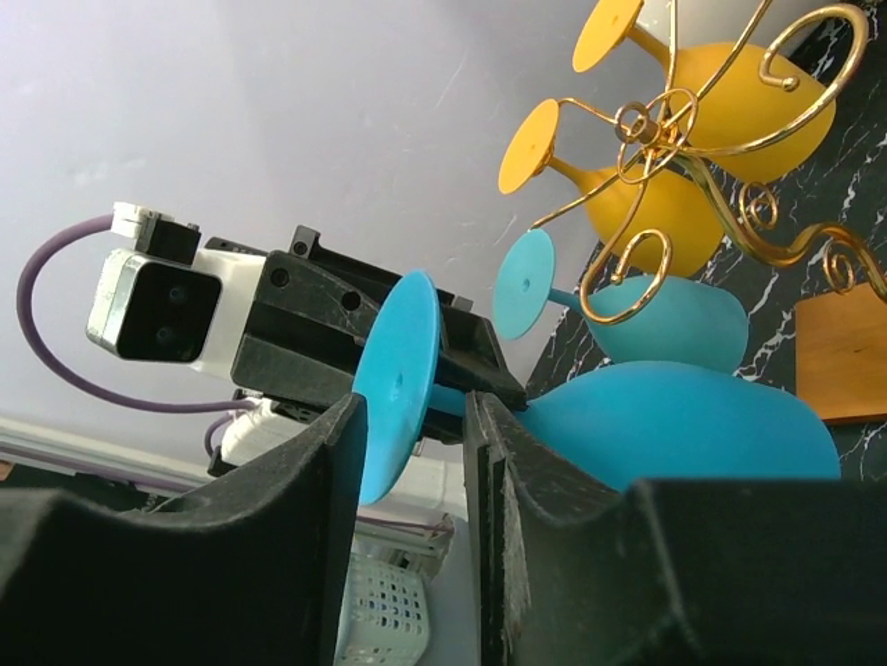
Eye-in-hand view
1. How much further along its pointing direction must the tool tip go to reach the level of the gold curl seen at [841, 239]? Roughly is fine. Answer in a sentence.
In the gripper's forward direction, the gap from the tips to the gold curl seen at [841, 239] measures 198 mm.
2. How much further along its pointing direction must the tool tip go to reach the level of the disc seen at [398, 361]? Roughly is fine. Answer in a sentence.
In the gripper's forward direction, the gap from the tips to the disc seen at [398, 361] measures 23 mm.
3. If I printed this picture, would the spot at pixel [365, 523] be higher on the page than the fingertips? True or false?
False.
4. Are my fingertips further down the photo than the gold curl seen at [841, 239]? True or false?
True.
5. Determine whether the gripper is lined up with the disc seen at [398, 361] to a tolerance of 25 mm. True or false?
true
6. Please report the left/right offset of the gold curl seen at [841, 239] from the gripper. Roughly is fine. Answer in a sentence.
The TCP must translate sideways to align with the gold curl seen at [841, 239], by 281 mm right.
